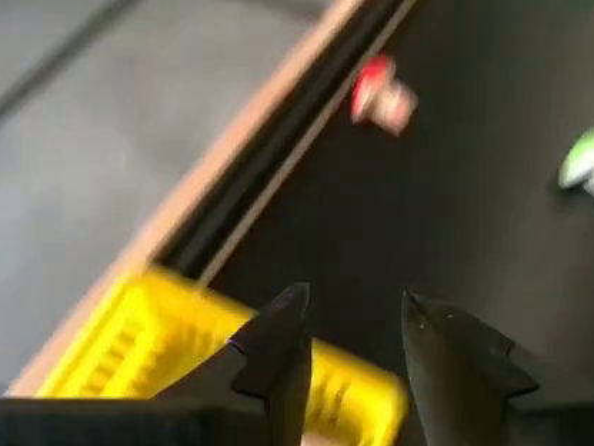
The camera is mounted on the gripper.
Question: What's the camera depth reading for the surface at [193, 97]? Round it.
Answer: 1.5 m

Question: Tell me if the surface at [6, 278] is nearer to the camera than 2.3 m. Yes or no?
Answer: yes

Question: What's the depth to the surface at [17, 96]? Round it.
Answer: 1.5 m

